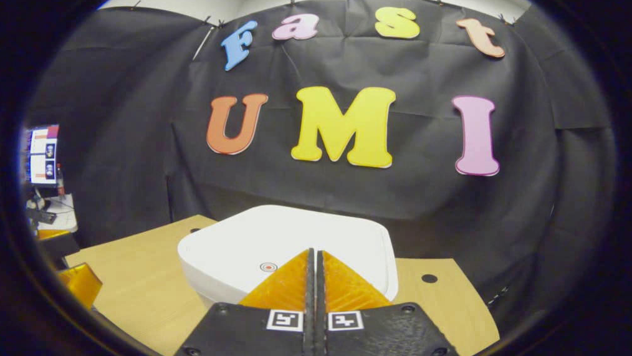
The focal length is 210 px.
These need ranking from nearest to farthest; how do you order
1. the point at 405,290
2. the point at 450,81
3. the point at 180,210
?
the point at 405,290
the point at 450,81
the point at 180,210

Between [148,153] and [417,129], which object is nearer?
[417,129]

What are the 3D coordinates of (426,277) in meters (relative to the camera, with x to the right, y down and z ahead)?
(0.346, 0.357, 0.479)

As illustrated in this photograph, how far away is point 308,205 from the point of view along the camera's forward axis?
2.275 feet

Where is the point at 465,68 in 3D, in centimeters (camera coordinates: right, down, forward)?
(53.9, -43.9, 44.5)

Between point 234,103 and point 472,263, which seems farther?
point 234,103

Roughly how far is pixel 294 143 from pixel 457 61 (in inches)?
28.47

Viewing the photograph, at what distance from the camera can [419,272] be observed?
0.51 meters

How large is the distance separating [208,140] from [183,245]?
0.80 metres

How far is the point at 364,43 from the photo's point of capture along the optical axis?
1.932 feet

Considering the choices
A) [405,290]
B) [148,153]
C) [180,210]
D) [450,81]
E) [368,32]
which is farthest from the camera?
[180,210]

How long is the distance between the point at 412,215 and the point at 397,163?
0.19 m

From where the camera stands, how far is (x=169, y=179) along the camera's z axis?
869 mm

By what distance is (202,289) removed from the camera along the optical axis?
0.13 m

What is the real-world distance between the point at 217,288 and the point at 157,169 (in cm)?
103.8

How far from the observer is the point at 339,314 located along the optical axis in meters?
0.07

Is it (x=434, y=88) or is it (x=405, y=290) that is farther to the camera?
(x=434, y=88)

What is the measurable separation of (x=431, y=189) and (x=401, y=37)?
0.67m

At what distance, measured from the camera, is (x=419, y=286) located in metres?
0.44

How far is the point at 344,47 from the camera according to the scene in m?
0.62

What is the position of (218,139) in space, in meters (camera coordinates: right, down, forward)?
(-0.435, -0.193, 0.794)

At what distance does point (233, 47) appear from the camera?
2.550ft

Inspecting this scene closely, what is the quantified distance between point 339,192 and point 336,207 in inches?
2.32
